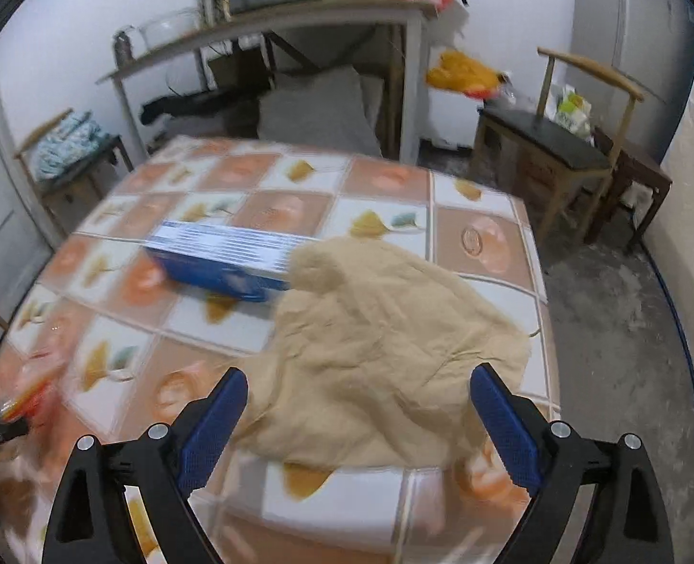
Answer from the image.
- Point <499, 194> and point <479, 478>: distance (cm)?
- 30 cm
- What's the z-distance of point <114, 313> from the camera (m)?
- 0.22 m
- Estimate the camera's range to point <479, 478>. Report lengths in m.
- 0.12 m
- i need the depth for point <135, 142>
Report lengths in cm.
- 94 cm
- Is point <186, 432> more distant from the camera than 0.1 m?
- nope
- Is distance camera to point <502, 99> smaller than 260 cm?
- yep
